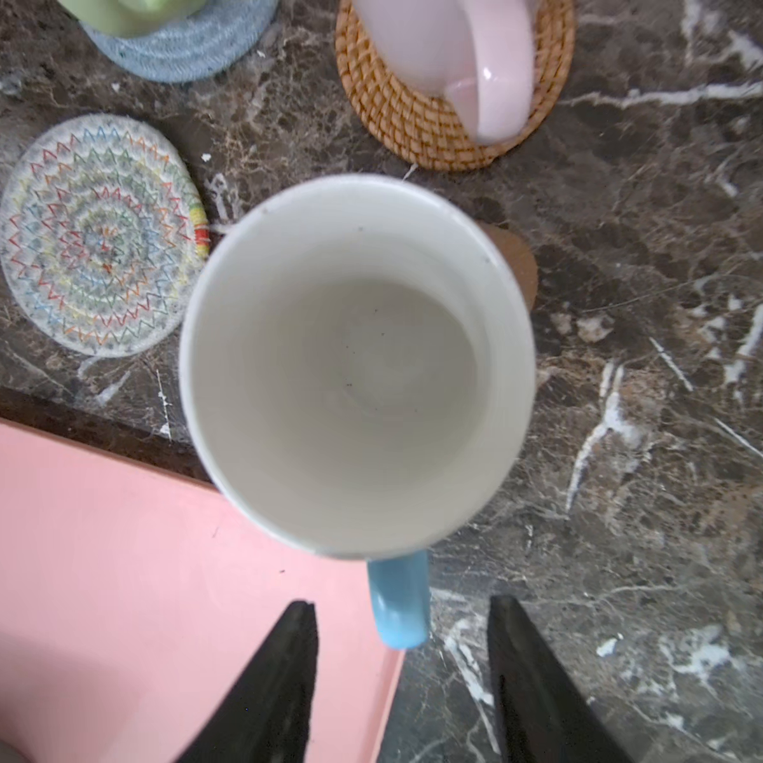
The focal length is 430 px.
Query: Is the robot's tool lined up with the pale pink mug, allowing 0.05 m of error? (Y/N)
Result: N
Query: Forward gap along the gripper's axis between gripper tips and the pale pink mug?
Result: 0.116 m
